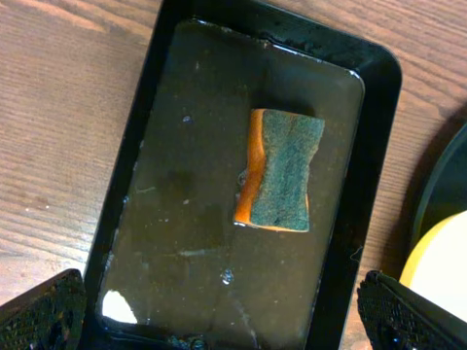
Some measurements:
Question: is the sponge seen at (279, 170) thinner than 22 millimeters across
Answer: No

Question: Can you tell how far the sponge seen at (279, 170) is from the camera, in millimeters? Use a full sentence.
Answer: The distance between the lens and the sponge seen at (279, 170) is 232 millimeters.

